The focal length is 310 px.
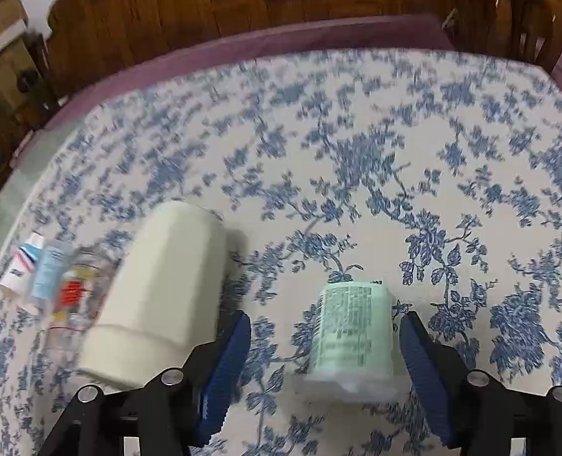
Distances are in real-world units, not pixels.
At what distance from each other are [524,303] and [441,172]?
5.51 inches

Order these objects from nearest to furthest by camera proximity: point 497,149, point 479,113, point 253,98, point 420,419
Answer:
point 420,419 → point 497,149 → point 479,113 → point 253,98

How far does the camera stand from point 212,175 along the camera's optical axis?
1.071 feet

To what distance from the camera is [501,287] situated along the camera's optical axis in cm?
17.7

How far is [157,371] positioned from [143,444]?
91 millimetres

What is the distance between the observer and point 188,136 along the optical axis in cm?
39.1

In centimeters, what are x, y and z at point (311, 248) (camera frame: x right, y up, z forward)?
(2.4, -1.6, 24.0)

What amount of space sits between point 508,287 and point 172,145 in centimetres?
41.3

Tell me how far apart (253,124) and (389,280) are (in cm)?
25.8

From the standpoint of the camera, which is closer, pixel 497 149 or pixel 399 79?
pixel 497 149

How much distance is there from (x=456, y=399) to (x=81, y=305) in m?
0.259

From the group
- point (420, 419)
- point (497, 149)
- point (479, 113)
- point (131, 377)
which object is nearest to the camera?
point (131, 377)

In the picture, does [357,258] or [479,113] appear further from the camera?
[479,113]

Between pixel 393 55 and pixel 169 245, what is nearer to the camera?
pixel 169 245

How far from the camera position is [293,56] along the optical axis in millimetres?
473

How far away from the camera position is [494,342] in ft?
0.515

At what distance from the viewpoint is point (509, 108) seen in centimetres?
28.4

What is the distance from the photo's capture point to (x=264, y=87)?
422mm

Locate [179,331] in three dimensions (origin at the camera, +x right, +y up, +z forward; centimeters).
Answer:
(-5.7, -5.6, 15.6)

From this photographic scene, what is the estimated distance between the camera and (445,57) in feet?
1.259

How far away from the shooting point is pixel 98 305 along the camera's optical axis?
221 millimetres

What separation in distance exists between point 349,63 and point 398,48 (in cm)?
39.1

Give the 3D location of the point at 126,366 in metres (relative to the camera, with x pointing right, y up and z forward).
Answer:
(-0.080, -0.067, 0.128)
